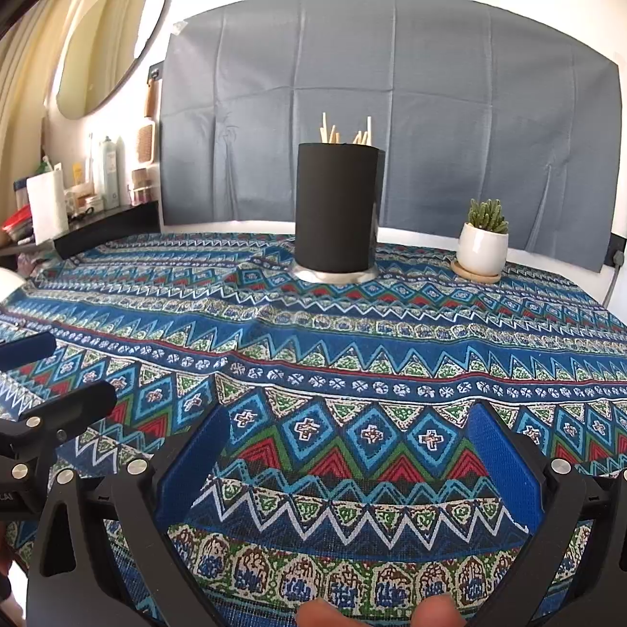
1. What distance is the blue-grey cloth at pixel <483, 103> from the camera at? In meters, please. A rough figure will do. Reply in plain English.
From where the picture was taken, the blue-grey cloth at pixel <483, 103> is about 0.45 meters away.
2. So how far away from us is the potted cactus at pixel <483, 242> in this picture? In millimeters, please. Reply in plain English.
The distance from the camera to the potted cactus at pixel <483, 242> is 380 millimeters.
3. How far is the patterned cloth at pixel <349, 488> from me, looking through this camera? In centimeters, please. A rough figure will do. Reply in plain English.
The distance between the lens and the patterned cloth at pixel <349, 488> is 13 centimeters.
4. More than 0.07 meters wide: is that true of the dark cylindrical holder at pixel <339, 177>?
yes
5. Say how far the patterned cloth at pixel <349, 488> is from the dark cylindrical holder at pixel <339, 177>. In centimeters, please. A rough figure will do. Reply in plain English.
The distance of the patterned cloth at pixel <349, 488> from the dark cylindrical holder at pixel <339, 177> is about 29 centimeters.
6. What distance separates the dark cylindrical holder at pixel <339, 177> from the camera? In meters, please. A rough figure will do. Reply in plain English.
The depth of the dark cylindrical holder at pixel <339, 177> is 0.30 meters.
